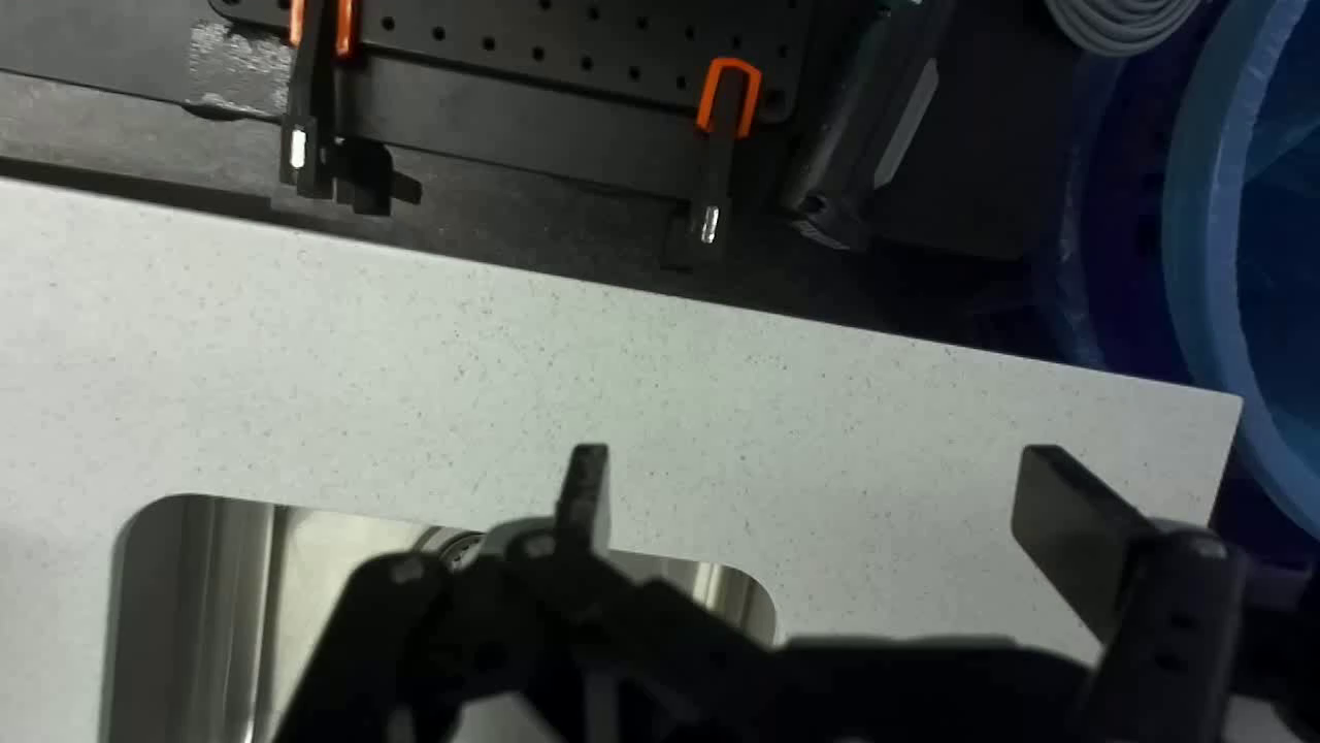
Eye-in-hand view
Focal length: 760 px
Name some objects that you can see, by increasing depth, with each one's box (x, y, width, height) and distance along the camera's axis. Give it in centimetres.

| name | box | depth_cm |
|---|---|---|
| black orange clamp | [279, 0, 142, 215] | 38.2 |
| black orange clamp | [666, 57, 96, 211] | 38.8 |
| stainless steel sink | [106, 495, 668, 248] | 56.1 |
| blue plastic bin | [1162, 0, 158, 537] | 66.3 |

